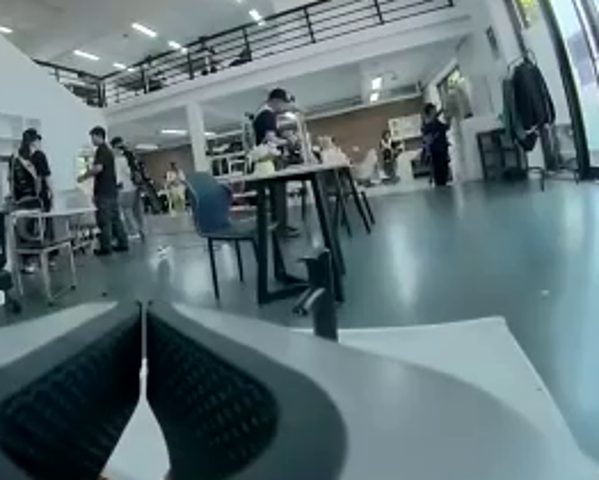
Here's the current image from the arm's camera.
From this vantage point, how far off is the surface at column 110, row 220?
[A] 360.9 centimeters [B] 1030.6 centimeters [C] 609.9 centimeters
A
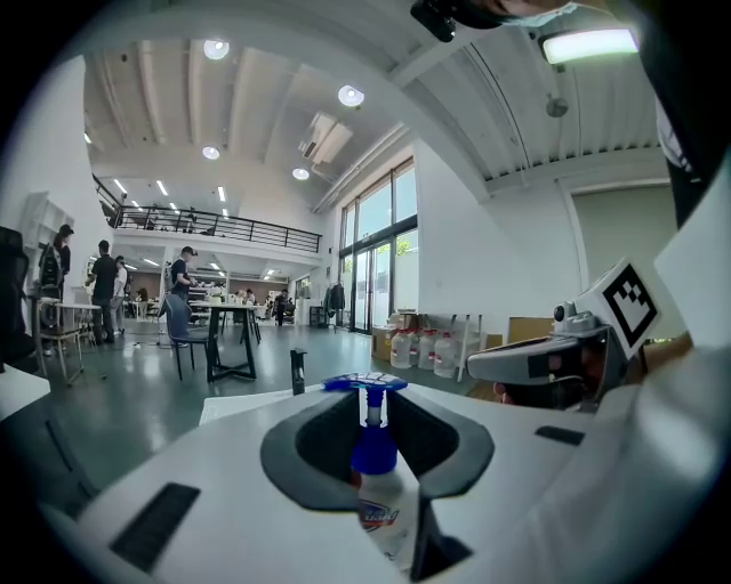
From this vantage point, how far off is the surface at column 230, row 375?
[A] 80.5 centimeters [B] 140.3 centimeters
B
